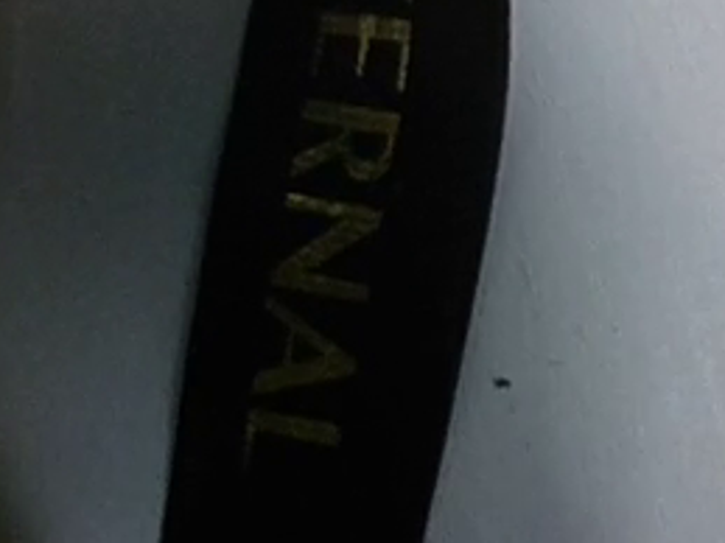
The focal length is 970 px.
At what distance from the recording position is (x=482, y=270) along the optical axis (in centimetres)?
8.9

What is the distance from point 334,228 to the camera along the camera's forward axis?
0.087 meters

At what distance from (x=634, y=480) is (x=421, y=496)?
0.83 inches

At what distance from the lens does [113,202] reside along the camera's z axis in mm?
90

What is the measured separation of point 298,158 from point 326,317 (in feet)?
0.048

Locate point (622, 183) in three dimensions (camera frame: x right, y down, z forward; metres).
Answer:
(0.024, -0.008, 0.088)

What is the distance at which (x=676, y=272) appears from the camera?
8.8 centimetres

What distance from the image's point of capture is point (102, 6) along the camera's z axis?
8.9 cm

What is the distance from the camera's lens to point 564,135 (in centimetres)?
8.8

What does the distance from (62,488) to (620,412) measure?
5.6cm

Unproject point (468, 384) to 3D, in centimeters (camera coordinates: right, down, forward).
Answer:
(1.0, 1.1, 9.0)

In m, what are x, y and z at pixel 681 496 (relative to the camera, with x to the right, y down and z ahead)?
(0.031, 0.022, 0.090)

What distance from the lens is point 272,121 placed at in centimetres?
8.7

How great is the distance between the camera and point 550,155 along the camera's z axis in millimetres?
88

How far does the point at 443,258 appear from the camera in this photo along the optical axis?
0.286 ft
